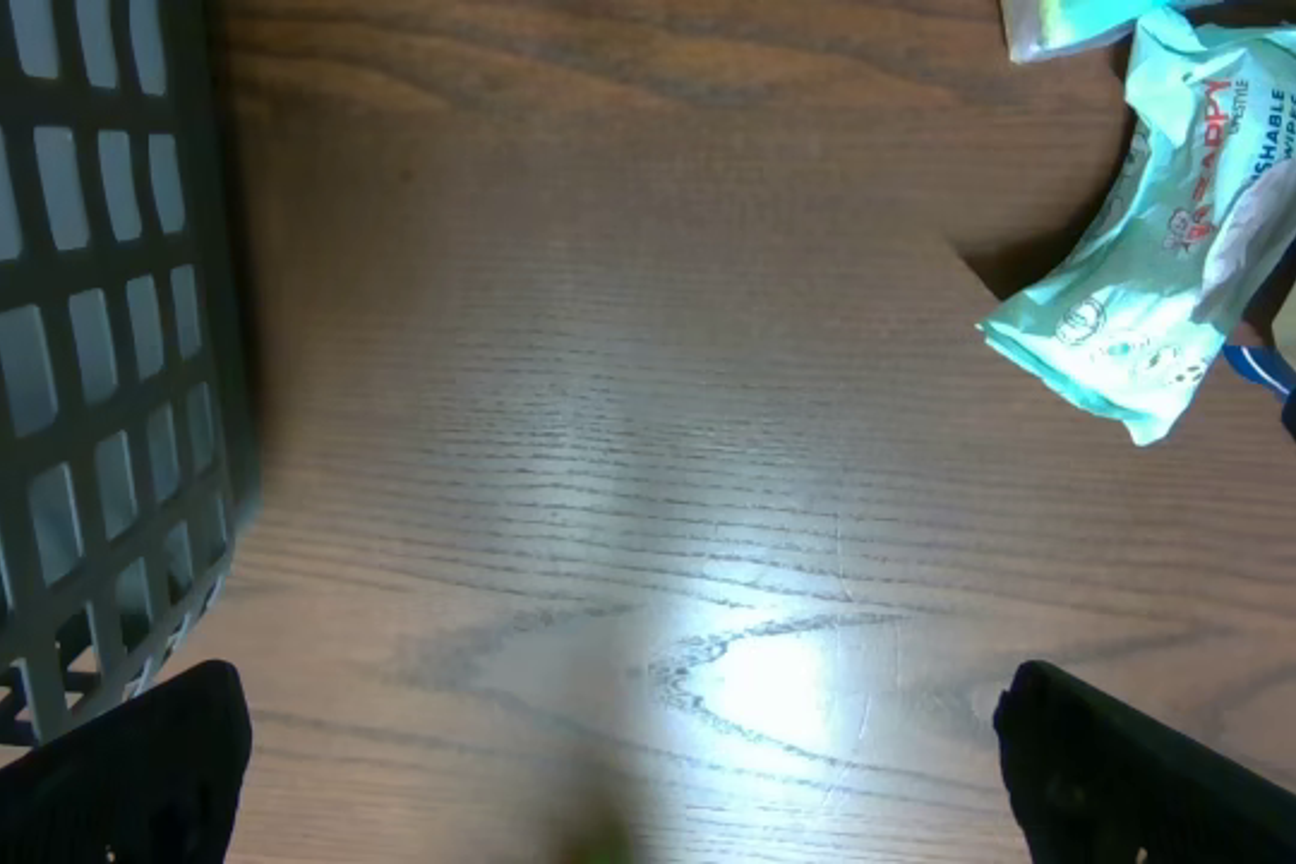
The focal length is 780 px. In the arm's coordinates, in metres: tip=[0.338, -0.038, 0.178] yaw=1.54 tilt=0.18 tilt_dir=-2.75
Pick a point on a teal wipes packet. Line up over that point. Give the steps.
Teal wipes packet: pixel (1251, 99)
Going straight down, the gripper lands at: (653, 374)
Gap right in the image: about 0.152 m
Gap up in the image: about 0.086 m
Image right, in the arm's axes = (cos(yaw), sin(yaw)) = (cos(1.54), sin(1.54)) = (0.031, 1.000)
Image up, in the arm's axes = (-sin(yaw), cos(yaw)) = (-1.000, 0.031)
Move = gap right * image right + gap up * image up = 0.152 * (0.031, 1.000) + 0.086 * (-1.000, 0.031) = (-0.081, 0.155) m
Goal = tip + move = (0.338, -0.038) + (-0.081, 0.155) = (0.257, 0.117) m
Distance to move = sqrt((-0.081)^2 + 0.155^2) = 0.175 m
Lined up to begin with (within 0.02 m)? 0.175 >= 0.02, so no
